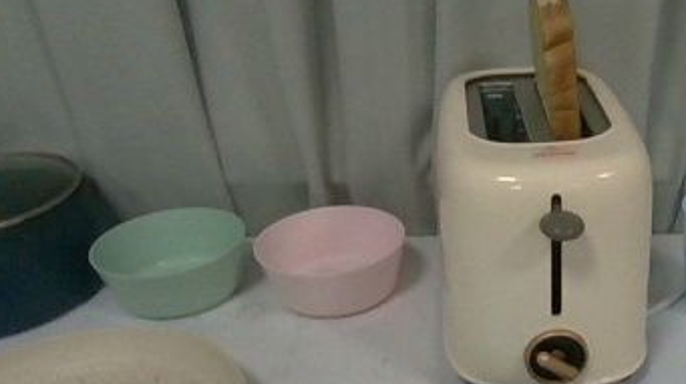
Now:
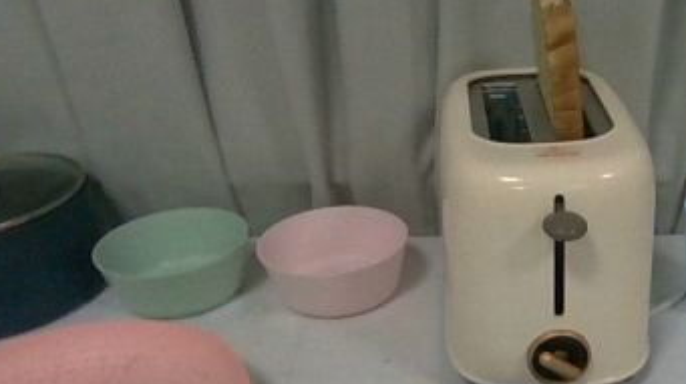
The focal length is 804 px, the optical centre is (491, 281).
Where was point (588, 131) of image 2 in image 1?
[585, 131]
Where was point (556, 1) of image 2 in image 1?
[553, 0]
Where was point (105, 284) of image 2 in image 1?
[101, 284]
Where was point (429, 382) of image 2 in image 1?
[426, 383]
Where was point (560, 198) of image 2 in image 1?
[557, 197]
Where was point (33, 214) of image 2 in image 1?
[29, 214]
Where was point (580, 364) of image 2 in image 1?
[577, 364]
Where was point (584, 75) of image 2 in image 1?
[581, 74]
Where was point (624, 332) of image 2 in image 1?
[622, 332]
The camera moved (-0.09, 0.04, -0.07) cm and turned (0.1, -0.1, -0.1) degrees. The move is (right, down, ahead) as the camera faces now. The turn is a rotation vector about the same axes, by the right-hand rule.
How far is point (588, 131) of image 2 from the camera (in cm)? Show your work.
In image 1: (585, 131)
Lens distortion: small
With the camera's turn undone = (585, 131) rotated by (-0.1, 0.1, 0.1) degrees = (587, 133)
Parallax in y = 133 − 131 = 2 px, too small to triangulate
Depth by eye ≈ 53.0 cm
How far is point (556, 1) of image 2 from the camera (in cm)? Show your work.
In image 1: (553, 0)
Lens distortion: small
With the camera's turn undone = (553, 0) rotated by (-0.1, 0.1, 0.1) degrees = (555, 2)
Parallax in x = 555 − 556 = -1 px, too small to triangulate
Depth by eye ≈ 49.9 cm
